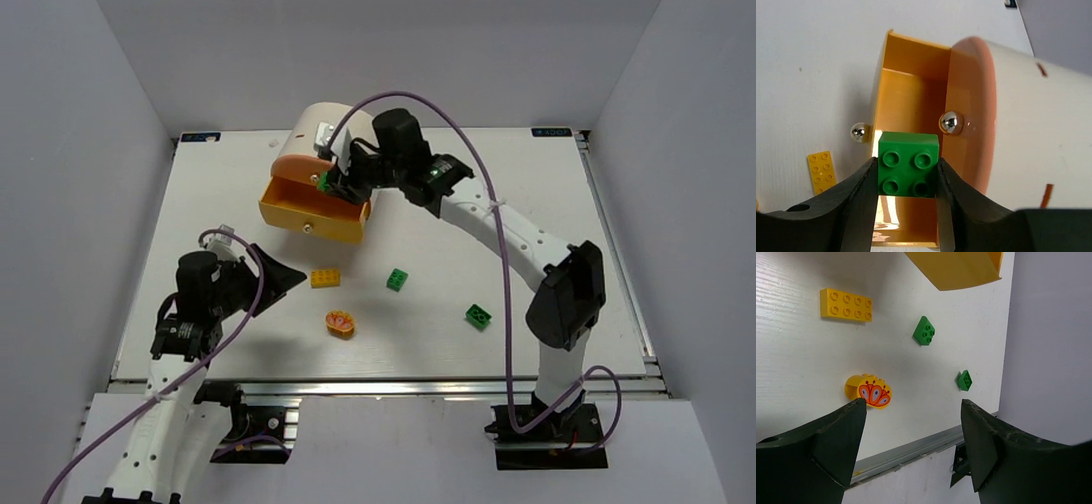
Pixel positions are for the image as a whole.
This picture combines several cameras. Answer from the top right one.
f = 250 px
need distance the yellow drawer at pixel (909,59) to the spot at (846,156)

I get 185 mm.

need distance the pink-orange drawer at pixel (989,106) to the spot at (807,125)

I get 304 mm.

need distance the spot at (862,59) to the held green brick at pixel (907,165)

I get 355 mm.

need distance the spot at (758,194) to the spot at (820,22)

I get 303 mm.

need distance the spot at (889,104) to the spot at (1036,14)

I get 445 mm.

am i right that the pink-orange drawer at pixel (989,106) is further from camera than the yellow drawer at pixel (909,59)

no

